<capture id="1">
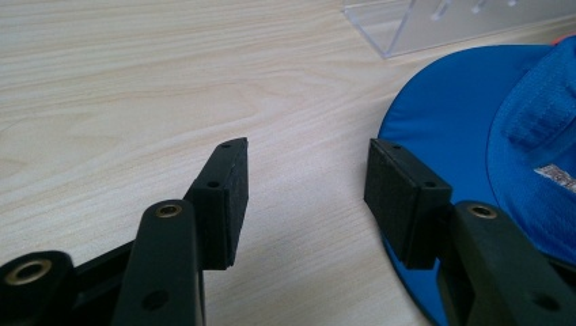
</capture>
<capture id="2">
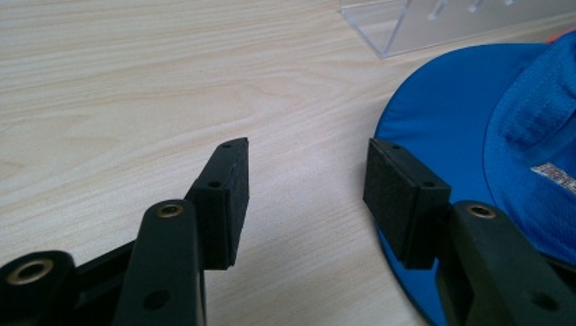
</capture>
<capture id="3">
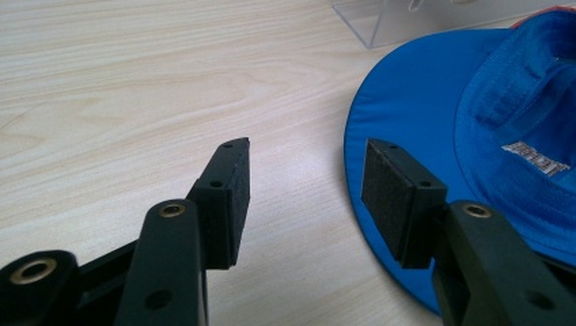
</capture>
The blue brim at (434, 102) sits 6.5 inches from the camera.
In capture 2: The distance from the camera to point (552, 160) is 6.5 inches.
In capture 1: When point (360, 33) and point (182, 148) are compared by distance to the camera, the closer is point (182, 148).
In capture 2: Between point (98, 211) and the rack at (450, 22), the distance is 9.7 inches.
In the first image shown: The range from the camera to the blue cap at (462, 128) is 6.0 inches.
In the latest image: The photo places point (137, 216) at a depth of 5.5 inches.
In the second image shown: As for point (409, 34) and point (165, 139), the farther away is point (409, 34).
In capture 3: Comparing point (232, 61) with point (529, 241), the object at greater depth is point (232, 61).
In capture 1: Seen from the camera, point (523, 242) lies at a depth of 2.4 inches.
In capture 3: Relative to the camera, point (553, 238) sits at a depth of 5.6 inches.
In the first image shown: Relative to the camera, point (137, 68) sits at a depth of 7.0 inches.
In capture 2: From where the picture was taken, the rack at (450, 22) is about 8.2 inches away.
